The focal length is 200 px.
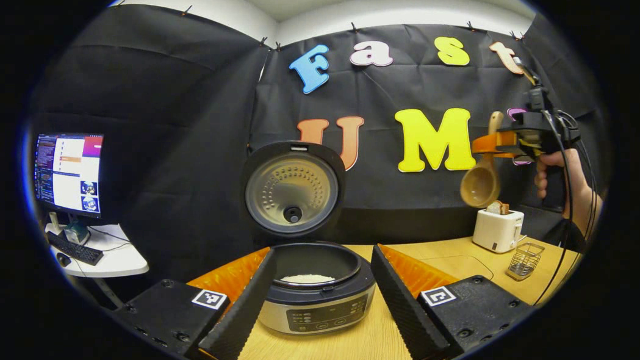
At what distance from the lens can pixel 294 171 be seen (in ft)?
1.234

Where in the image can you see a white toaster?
(498,229)

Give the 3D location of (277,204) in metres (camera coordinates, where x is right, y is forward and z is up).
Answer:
(-0.089, 0.394, -0.059)

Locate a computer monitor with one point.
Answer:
(68, 171)

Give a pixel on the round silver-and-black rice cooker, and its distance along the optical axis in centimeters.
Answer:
(315,301), 19.8 centimeters

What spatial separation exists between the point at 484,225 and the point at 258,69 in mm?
1495

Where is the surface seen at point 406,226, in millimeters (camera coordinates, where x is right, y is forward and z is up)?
(356, 729, -226)

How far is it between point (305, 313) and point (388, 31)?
52.30 inches

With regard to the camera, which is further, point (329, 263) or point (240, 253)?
point (240, 253)

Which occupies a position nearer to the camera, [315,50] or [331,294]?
[331,294]

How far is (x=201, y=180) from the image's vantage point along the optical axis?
0.781m

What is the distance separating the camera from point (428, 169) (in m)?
0.697

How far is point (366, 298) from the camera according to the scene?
0.236 meters

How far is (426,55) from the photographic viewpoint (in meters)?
0.659

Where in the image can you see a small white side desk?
(105, 262)

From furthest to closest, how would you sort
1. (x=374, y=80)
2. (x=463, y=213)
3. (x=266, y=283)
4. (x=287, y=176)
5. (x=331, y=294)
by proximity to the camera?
(x=374, y=80) > (x=463, y=213) > (x=287, y=176) > (x=331, y=294) > (x=266, y=283)

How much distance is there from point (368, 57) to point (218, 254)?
1.373 meters

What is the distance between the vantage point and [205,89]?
0.752m

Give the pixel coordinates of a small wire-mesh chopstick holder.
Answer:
(525,260)

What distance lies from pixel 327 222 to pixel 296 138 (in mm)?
612

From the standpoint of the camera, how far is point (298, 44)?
3.144ft

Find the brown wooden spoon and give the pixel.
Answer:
(481,182)

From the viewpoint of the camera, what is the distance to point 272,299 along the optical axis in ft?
0.674
